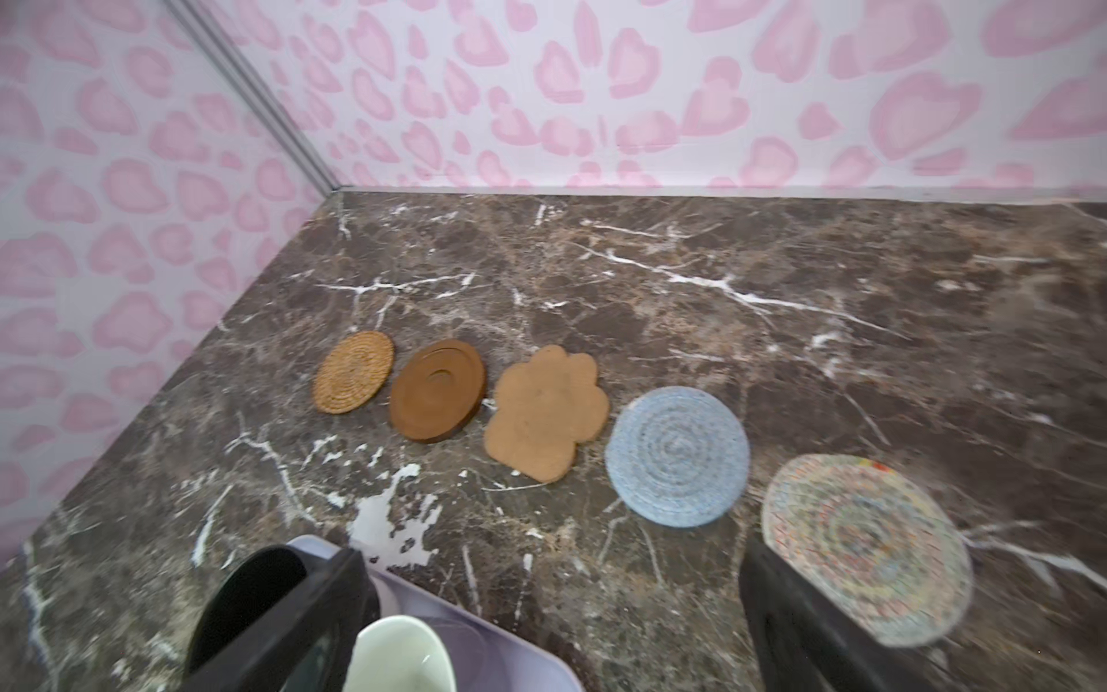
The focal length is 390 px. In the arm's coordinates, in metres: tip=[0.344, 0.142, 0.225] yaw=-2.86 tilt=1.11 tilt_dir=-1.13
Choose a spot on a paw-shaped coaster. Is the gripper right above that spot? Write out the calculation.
Paw-shaped coaster: pixel (551, 402)
Where the gripper would land: (639, 614)
Error right in the image ≈ -0.059 m
Error up in the image ≈ 0.157 m
Image right, in the arm's axes = (cos(yaw), sin(yaw)) = (cos(-2.86), sin(-2.86)) = (-0.961, -0.278)
Image up, in the arm's axes = (-sin(yaw), cos(yaw)) = (0.278, -0.961)
Move = error right × image right + error up × image up = -0.059 × (-0.961, -0.278) + 0.157 × (0.278, -0.961) = (0.100, -0.134) m
Goal = tip + move = (0.344, 0.142) + (0.100, -0.134) = (0.444, 0.008) m
Distance to move = √(0.100² + (-0.134)²) = 0.167 m
Lined up (within 0.02 m)? 0.167 ≥ 0.02, so no
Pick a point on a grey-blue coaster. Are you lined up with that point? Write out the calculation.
Grey-blue coaster: pixel (678, 448)
Where the gripper would land: (639, 614)
Error right in the image ≈ 0.045 m
Error up in the image ≈ 0.102 m
Image right, in the arm's axes = (cos(yaw), sin(yaw)) = (cos(-2.86), sin(-2.86)) = (-0.961, -0.278)
Image up, in the arm's axes = (-sin(yaw), cos(yaw)) = (0.278, -0.961)
Move = error right × image right + error up × image up = 0.045 × (-0.961, -0.278) + 0.102 × (0.278, -0.961) = (-0.015, -0.111) m
Goal = tip + move = (0.344, 0.142) + (-0.015, -0.111) = (0.329, 0.031) m
Distance to move = √((-0.015)² + (-0.111)²) = 0.112 m
Lined up (within 0.02 m)? 0.112 ≥ 0.02, so no
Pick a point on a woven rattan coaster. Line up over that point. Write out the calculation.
Woven rattan coaster: pixel (355, 368)
Where the gripper would land: (639, 614)
Error right in the image ≈ -0.303 m
Error up in the image ≈ 0.237 m
Image right, in the arm's axes = (cos(yaw), sin(yaw)) = (cos(-2.86), sin(-2.86)) = (-0.961, -0.278)
Image up, in the arm's axes = (-sin(yaw), cos(yaw)) = (0.278, -0.961)
Move = error right × image right + error up × image up = -0.303 × (-0.961, -0.278) + 0.237 × (0.278, -0.961) = (0.357, -0.144) m
Goal = tip + move = (0.344, 0.142) + (0.357, -0.144) = (0.701, -0.002) m
Distance to move = √(0.357² + (-0.144)²) = 0.385 m
Already lined up (within 0.02 m)? 0.385 ≥ 0.02, so no
